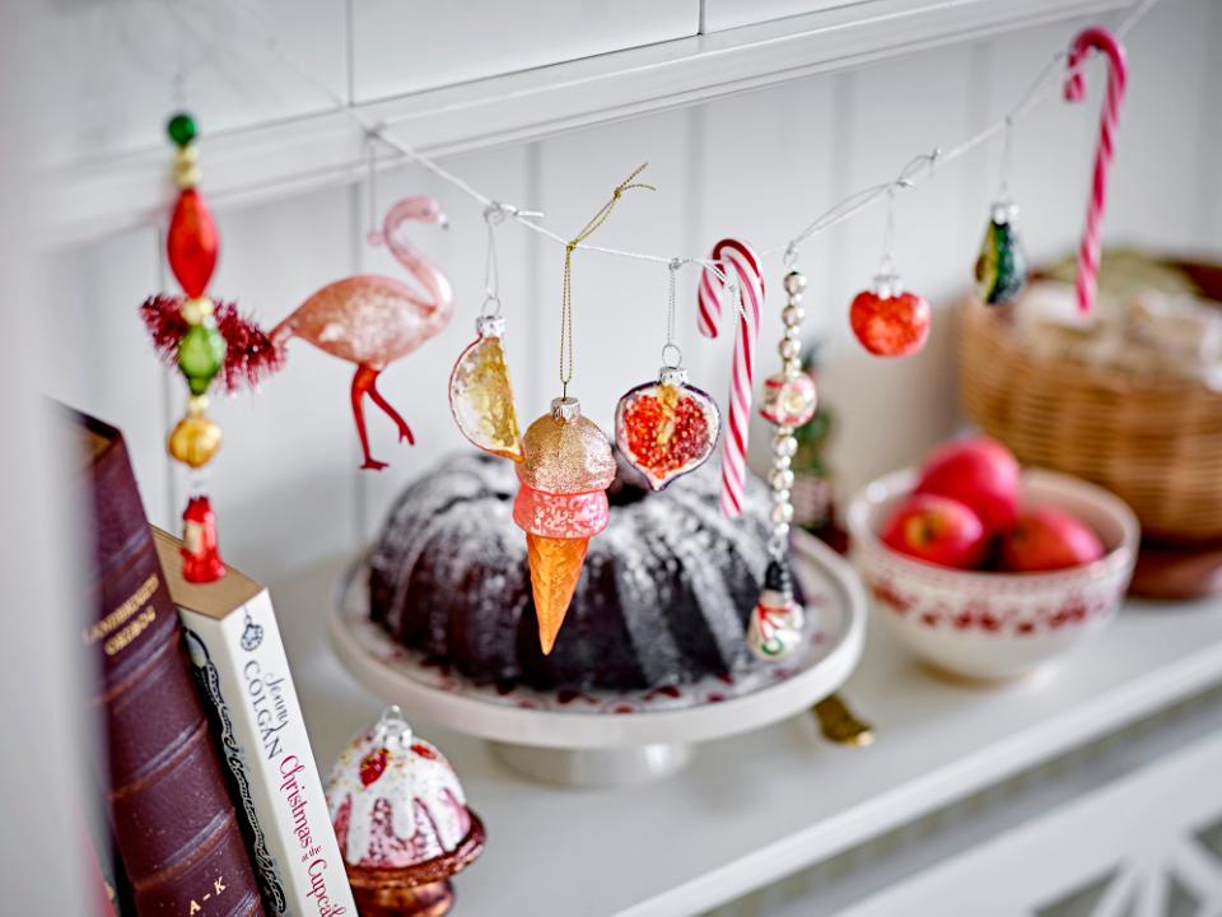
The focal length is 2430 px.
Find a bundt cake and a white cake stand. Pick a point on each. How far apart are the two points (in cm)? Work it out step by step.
Bundt cake: pixel (618, 600), depth ~ 131.1 cm
White cake stand: pixel (614, 716), depth ~ 130.3 cm
Difference across the image ~ 6.2 cm
Depth difference = 131.1 - 130.3 = 0.8 cm
Distance = sqrt(difference across the image**2 + depth difference**2) = sqrt(6.2**2 + 0.8**2) = 6.3 cm
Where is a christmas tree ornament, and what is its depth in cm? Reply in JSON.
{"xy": [563, 469], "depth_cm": 112.2}
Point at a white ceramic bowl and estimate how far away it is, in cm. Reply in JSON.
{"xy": [987, 599], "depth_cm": 145.8}
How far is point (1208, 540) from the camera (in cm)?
165.6
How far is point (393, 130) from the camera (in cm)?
108.0
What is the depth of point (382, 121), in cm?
107.6
